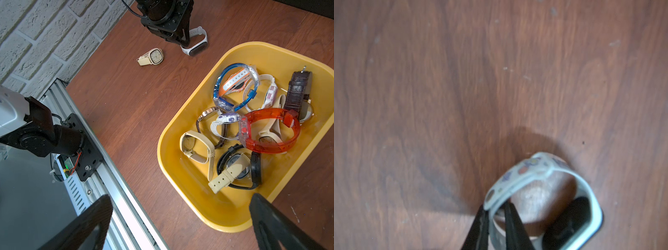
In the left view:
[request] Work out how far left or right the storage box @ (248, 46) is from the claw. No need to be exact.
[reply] Right 4 in
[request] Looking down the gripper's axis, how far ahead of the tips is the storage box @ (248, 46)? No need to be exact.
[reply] 7 in
